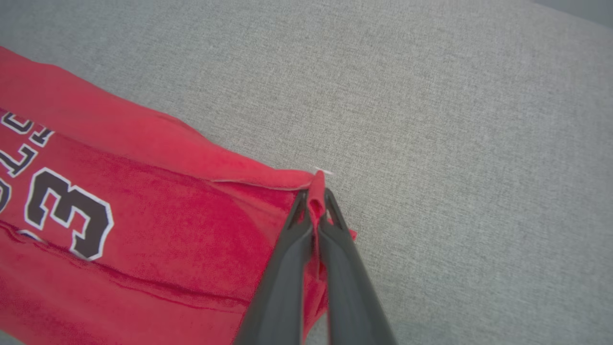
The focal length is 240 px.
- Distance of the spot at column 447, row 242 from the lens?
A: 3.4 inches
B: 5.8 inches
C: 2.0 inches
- B
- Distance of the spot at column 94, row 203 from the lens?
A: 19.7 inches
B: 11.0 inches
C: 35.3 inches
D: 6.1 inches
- D
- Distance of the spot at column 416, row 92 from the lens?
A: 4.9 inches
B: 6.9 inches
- B
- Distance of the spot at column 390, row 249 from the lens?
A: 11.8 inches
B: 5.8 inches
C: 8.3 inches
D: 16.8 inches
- B
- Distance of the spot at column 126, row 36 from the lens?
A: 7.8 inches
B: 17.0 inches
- A
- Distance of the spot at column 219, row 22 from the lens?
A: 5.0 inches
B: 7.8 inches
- B
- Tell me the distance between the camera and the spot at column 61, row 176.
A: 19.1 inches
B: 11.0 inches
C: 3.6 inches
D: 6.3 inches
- D
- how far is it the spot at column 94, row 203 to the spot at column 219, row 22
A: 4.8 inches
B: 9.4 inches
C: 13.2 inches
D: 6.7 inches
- D
